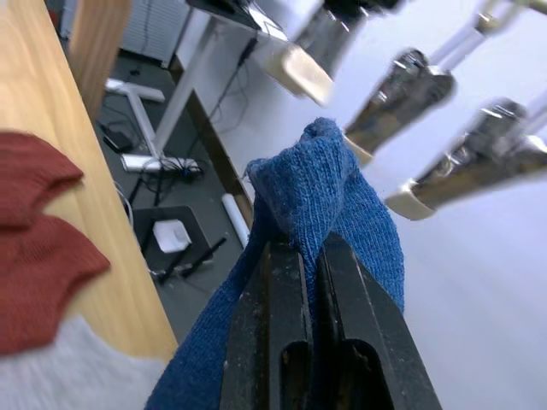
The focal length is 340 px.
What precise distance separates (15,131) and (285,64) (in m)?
0.26

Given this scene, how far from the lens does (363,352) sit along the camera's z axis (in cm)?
6.0

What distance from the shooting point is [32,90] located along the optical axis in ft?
1.04

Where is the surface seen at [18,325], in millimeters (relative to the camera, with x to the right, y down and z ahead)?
(-146, 71, 187)

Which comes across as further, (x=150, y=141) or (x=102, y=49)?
(x=150, y=141)

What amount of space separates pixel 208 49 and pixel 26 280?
952 millimetres

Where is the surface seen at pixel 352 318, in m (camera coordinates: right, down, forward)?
(0.015, 0.022, 0.063)

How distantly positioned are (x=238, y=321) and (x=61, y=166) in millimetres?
269

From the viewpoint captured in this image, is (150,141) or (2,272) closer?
(2,272)

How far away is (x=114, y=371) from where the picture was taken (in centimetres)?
20.1

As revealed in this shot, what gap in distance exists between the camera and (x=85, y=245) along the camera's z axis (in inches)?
9.50

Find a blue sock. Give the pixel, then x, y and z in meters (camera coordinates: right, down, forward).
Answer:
(329,180), at (0.015, -0.006, 0.089)

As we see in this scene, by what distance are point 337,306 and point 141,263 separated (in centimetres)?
23.7

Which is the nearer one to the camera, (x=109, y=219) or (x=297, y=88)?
(x=297, y=88)

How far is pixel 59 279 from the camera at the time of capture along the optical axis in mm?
215

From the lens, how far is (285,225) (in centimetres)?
8.5

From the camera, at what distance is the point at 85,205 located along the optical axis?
0.889 ft

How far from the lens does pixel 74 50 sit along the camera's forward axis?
39.1 centimetres
